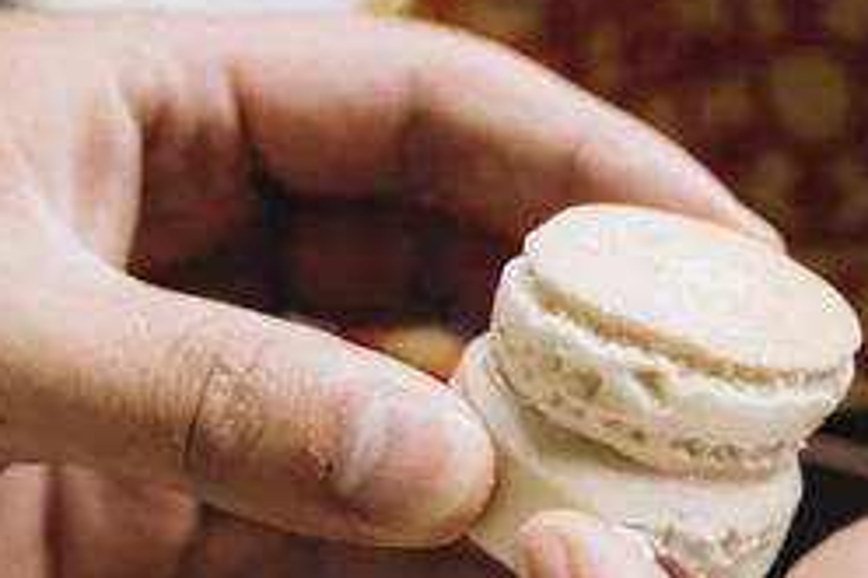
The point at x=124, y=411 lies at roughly 0.260 m from the camera.
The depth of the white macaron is 0.245 m.
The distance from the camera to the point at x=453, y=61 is 0.334 m.
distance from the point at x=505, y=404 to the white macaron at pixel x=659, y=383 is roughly 0.021 m
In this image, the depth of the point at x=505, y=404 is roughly 0.259 m.
